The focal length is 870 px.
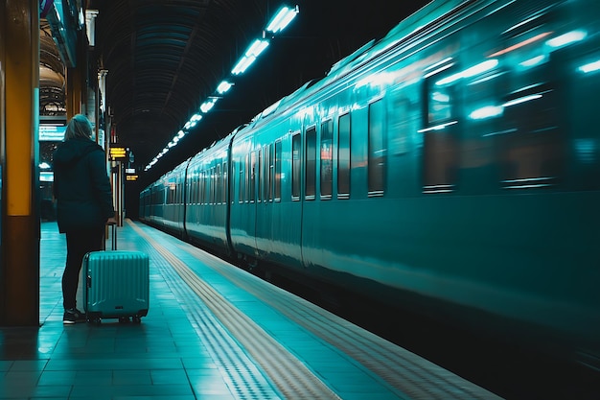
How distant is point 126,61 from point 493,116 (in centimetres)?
2788

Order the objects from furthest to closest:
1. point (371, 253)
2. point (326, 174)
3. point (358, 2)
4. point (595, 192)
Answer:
point (358, 2)
point (326, 174)
point (371, 253)
point (595, 192)

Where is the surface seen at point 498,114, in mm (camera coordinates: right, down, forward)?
(1406, -603, 6137)

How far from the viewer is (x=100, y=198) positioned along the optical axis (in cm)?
806

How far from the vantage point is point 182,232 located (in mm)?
32688

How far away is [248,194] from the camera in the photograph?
56.2 ft

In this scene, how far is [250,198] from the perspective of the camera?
663 inches

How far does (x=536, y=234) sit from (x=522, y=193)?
331 mm

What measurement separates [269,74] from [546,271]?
24455 millimetres

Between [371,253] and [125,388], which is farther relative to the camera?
[371,253]

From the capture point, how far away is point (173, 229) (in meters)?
37.7

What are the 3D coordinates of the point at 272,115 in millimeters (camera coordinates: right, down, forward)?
(-473, -1460, 15031)

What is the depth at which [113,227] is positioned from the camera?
38.1 feet

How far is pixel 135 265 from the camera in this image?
8023 millimetres

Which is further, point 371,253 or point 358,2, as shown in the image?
point 358,2

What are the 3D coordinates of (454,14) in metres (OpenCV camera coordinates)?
(1.25, -1.50, 7.02)

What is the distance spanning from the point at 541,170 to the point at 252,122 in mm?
12932

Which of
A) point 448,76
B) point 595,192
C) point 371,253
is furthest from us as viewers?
point 371,253

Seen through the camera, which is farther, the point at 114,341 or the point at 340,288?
the point at 340,288

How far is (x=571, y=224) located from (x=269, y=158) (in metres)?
10.0

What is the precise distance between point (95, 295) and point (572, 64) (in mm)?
4737

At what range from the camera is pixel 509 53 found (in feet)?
19.7

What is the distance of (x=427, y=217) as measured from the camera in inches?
290
